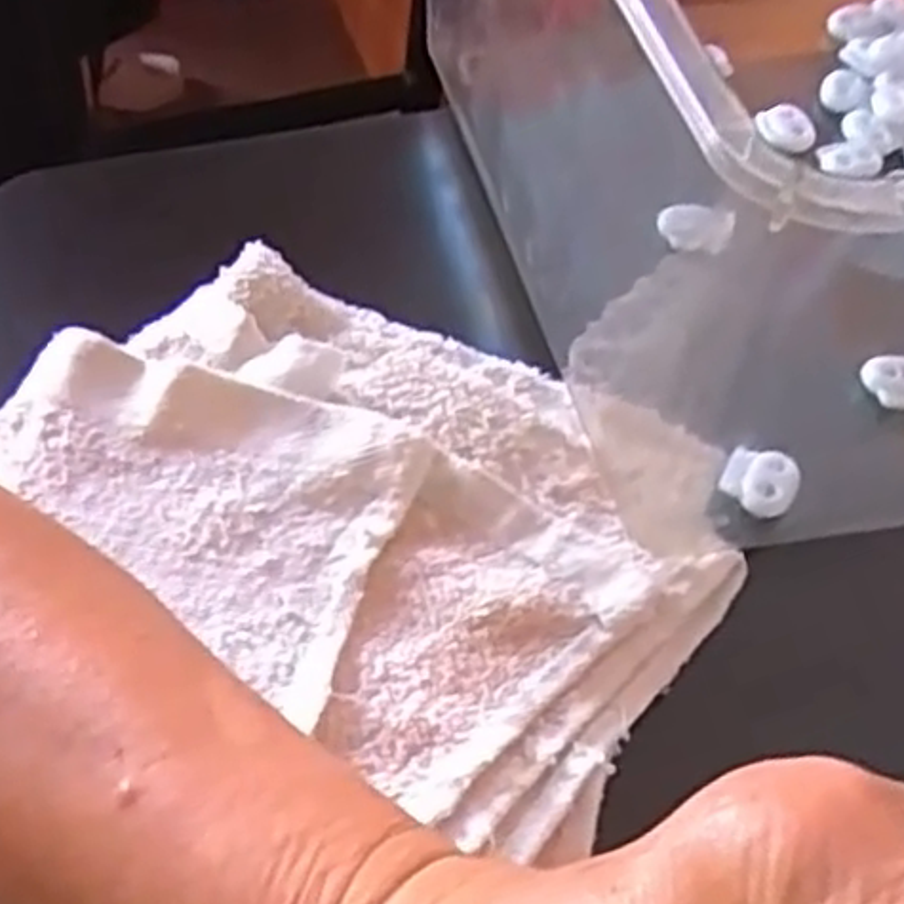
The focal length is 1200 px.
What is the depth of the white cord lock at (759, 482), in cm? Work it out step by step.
Edges: (718, 482), (801, 481)
Actual size ~ 2.3 cm
Apparent size = sqrt((801 - 718)**2 + (482 - 481)**2) = 83 px
Depth = focal length * actual size / apparent size = 1200 * 2.3 / 83 = 33.3 cm
